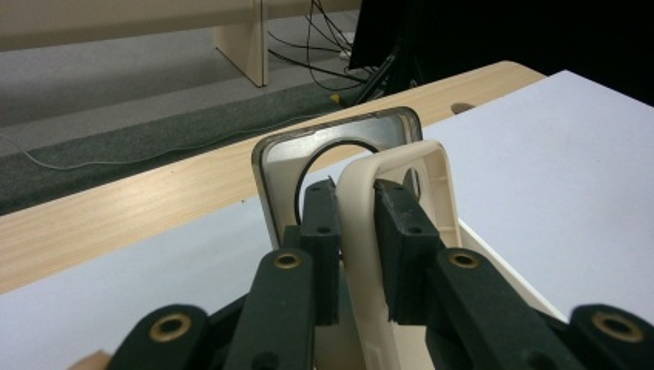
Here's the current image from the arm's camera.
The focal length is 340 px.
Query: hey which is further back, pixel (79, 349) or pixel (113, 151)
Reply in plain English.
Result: I'd go with pixel (113, 151).
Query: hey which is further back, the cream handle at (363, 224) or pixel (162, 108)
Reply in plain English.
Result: I'd go with pixel (162, 108).
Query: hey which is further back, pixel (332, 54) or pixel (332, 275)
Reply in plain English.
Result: I'd go with pixel (332, 54).
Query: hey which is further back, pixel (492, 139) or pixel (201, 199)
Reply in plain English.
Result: I'd go with pixel (492, 139).
